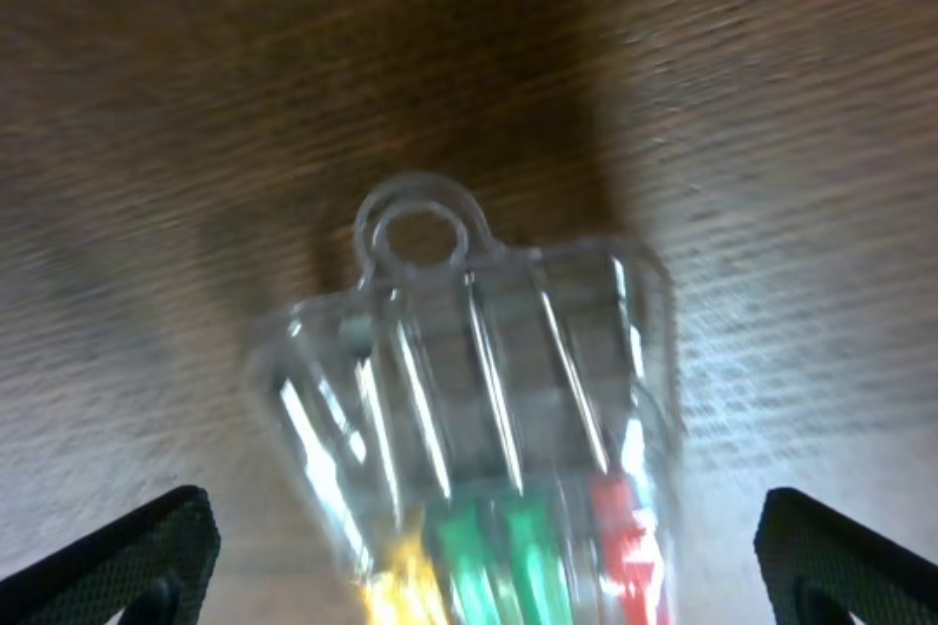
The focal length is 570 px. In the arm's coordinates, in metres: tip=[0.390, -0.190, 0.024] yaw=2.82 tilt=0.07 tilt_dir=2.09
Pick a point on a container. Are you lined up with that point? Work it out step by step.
Container: pixel (462, 382)
Where the gripper would land: (476, 406)
Offset right in the picture ≈ -0.003 m
Offset up in the picture ≈ 0.006 m
Picture right, in the arm's axes = (cos(yaw), sin(yaw)) = (cos(2.82), sin(2.82)) = (-0.949, 0.316)
Picture up, in the arm's axes = (-sin(yaw), cos(yaw)) = (-0.316, -0.949)
Move = offset right * picture right + offset up * picture up = -0.003 * (-0.949, 0.316) + 0.006 * (-0.316, -0.949) = (0.001, -0.007) m
Goal = tip + move = (0.390, -0.190) + (0.001, -0.007) = (0.391, -0.197) m
Length of the move = sqrt(0.001^2 + (-0.007)^2) = 0.007 m
Lined up (within 0.02 m)? 0.007 < 0.02, so yes
